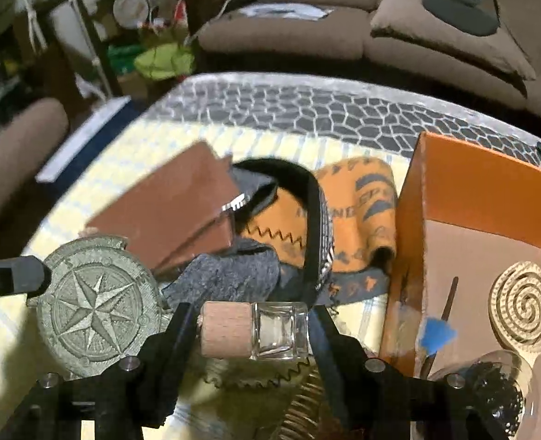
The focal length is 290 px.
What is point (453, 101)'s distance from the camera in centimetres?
73.4

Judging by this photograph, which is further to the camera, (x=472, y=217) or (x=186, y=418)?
(x=472, y=217)

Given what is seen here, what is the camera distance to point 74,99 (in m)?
0.69

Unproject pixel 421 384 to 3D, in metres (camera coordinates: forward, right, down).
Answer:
(0.069, 0.048, 0.050)

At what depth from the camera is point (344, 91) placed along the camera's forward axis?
0.44m

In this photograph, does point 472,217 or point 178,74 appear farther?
point 178,74

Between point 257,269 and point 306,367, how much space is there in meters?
0.08

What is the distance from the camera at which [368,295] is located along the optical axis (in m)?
0.22

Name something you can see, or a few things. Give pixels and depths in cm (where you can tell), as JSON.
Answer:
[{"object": "coiled black cord", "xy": [257, 385]}, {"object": "grey cobble-pattern strip", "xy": [305, 108], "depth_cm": 40.7}, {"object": "desk", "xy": [147, 144], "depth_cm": 38.3}, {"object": "open orange box", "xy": [490, 191], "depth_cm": 20.3}, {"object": "brown hair clip", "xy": [296, 427], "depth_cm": 12.3}]

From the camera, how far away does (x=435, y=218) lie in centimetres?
24.8

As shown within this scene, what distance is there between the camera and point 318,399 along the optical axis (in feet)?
0.47

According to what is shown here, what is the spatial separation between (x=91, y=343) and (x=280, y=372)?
0.433ft

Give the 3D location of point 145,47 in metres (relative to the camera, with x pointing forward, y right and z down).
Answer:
(1.096, -0.582, -0.839)

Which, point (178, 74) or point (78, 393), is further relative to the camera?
point (178, 74)

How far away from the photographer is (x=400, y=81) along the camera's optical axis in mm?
778

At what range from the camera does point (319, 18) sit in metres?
0.81

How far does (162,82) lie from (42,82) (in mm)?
647

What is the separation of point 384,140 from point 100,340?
14.54 inches
